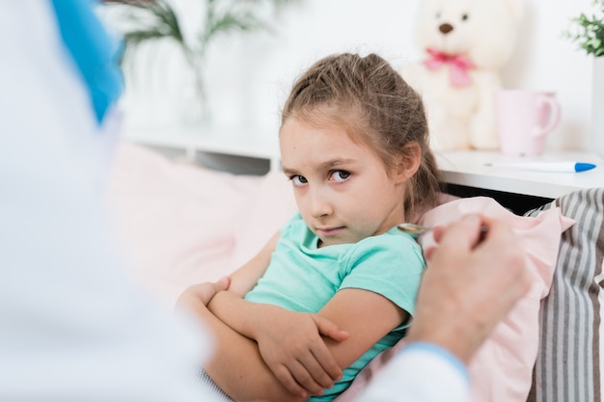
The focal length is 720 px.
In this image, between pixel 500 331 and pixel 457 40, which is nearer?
pixel 500 331

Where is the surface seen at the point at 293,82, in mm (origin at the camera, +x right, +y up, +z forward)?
(-13, 186, 1123)

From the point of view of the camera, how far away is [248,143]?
1.70 m

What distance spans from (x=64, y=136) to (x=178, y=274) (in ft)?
3.18

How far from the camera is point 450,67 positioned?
1424 mm

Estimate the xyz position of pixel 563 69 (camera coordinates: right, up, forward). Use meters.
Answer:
(0.53, 0.27, 1.45)

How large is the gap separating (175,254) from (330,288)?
0.52m

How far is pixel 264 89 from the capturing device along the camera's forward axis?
2.19m

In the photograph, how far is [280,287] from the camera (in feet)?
3.36

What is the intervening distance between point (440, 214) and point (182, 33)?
61.5 inches

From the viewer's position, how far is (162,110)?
105 inches

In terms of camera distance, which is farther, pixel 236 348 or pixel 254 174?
pixel 254 174

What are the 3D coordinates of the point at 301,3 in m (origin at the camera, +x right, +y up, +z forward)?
(0.00, 0.56, 2.03)

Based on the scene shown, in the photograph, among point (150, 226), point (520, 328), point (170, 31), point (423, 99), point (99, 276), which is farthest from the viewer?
point (170, 31)

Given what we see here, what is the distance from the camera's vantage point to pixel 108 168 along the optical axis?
511mm

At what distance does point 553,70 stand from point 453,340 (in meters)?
1.07

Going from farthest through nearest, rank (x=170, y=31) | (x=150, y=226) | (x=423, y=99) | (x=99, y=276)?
(x=170, y=31) > (x=150, y=226) > (x=423, y=99) > (x=99, y=276)

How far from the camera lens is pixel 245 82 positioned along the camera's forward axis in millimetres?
2270

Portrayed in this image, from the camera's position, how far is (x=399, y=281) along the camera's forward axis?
0.89 metres

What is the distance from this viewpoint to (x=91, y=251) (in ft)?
1.34

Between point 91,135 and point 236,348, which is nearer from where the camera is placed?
point 91,135

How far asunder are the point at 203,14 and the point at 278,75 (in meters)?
0.51

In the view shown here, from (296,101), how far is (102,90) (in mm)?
573
